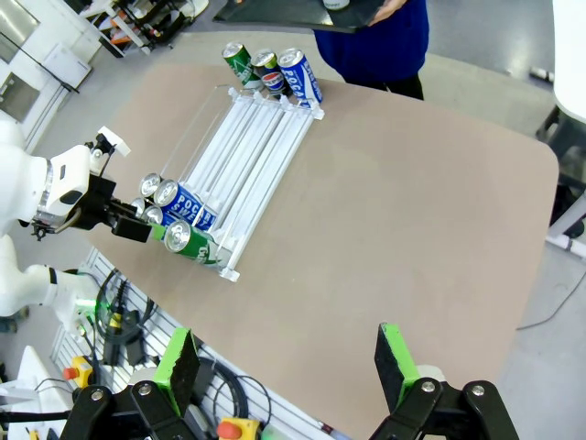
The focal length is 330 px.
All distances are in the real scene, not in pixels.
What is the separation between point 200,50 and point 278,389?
8.660ft

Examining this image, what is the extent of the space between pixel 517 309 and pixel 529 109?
1494mm

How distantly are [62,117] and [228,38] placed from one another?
7.381ft

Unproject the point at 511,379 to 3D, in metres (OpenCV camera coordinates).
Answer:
(0.911, 0.633, 1.086)

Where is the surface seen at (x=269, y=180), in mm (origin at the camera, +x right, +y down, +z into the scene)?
(-47, -94, 642)

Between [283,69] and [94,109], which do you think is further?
[94,109]

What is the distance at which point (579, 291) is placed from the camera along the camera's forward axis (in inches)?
42.00

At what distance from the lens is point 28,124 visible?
9.510ft

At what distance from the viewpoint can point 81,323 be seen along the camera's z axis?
836 millimetres

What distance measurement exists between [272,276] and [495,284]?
37.6 centimetres

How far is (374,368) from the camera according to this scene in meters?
0.474

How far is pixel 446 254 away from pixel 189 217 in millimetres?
443

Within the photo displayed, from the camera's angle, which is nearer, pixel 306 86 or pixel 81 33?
pixel 306 86

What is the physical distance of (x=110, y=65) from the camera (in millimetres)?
2967

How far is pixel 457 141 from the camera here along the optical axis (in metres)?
0.539

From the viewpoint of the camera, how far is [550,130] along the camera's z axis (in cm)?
126.6

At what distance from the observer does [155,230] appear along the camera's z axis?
0.527 meters

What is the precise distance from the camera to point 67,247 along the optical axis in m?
2.205

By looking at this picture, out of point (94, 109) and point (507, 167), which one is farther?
point (94, 109)

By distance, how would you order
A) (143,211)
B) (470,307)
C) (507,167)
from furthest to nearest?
(143,211), (507,167), (470,307)

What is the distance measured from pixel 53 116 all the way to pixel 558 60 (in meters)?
4.517

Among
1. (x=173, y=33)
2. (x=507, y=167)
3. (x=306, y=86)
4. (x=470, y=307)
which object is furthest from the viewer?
(x=173, y=33)

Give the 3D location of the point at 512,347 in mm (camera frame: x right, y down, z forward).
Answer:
(920, 502, 1133)
